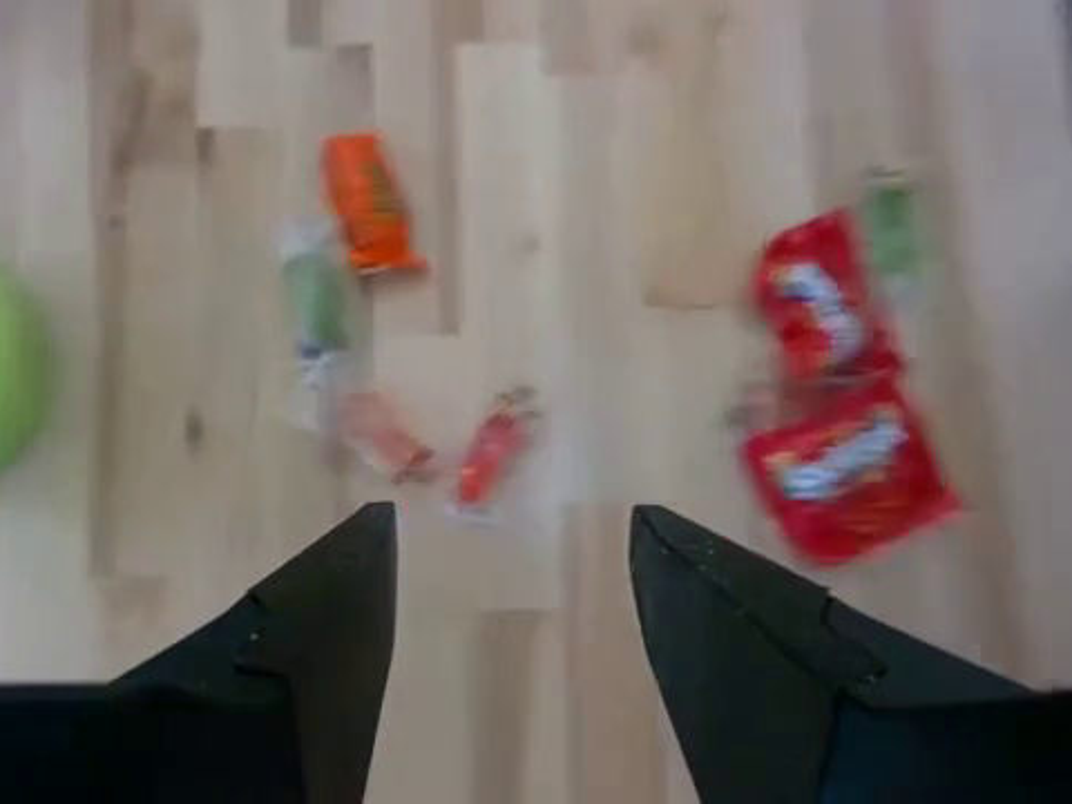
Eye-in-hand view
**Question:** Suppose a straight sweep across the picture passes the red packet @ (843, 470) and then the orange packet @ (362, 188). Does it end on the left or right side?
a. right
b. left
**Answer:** b

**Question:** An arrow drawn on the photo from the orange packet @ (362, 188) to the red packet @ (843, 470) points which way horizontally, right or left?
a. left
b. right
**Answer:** b

